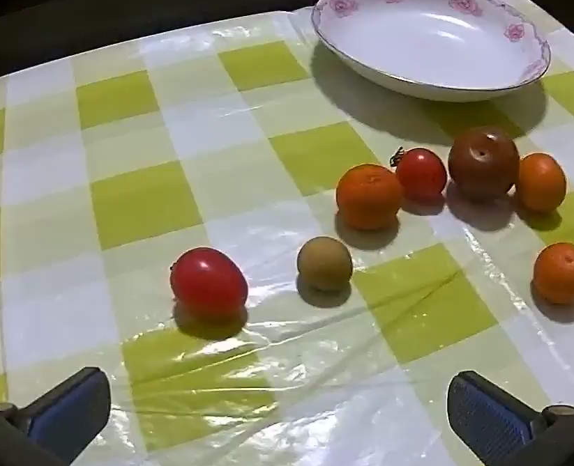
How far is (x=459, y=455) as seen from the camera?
0.19 meters

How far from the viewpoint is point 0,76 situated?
39.6 cm

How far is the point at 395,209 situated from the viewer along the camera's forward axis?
0.859 feet

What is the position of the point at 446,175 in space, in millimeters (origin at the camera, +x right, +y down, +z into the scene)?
(89, -32, 280)

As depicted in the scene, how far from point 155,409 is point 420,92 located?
0.25m

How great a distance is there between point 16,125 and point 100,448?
25.1cm

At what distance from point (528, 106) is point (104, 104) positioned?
1.018ft

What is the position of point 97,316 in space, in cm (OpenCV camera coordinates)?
(-8.9, 3.9, 23.1)

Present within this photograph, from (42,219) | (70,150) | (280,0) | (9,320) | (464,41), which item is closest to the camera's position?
(9,320)

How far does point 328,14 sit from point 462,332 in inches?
10.87

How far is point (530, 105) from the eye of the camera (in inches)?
13.85

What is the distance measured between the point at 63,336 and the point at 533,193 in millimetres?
256

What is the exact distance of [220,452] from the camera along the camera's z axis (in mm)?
190

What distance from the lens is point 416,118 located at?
1.116ft

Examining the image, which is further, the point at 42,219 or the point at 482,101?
the point at 482,101

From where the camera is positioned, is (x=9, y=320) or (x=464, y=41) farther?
(x=464, y=41)

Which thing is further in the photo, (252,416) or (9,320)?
(9,320)

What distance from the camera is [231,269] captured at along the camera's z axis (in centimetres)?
22.5

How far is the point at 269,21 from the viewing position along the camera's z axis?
0.42m

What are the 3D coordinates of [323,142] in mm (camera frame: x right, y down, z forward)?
(23, -57, 322)

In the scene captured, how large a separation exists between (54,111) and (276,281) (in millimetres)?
218

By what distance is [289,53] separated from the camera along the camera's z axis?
393mm

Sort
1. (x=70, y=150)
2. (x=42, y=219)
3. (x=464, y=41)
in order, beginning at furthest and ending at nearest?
(x=464, y=41)
(x=70, y=150)
(x=42, y=219)
